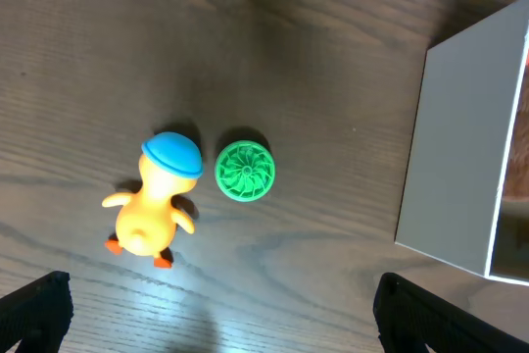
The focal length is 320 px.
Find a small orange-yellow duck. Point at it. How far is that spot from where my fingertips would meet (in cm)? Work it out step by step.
Where the fingertips would meet: at (215, 290), depth ≈ 9.5 cm
Small orange-yellow duck: at (150, 219), depth ≈ 25.3 cm
Ahead = object depth − fingertip depth = 25.3 − 9.5 = 15.8 cm
Right of the fingertips ≈ -5.3 cm
Down from the fingertips ≈ 0.0 cm
Total distance = √(ahead² + right² + down²) = √(15.8² + (-5.3)² + 0.0²) = 16.7 cm
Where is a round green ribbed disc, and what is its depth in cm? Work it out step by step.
Pixel: (246, 165)
Edges: (244, 140), (244, 201)
Span in the image = 201 − 140 = 61 px
True span ≈ 5.2 cm
Depth = focal length × true span ÷ span in the image = 320 × 5.2 ÷ 61 = 27.3 cm
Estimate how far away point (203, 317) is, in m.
0.297
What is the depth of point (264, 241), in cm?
29.8
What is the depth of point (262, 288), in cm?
29.9
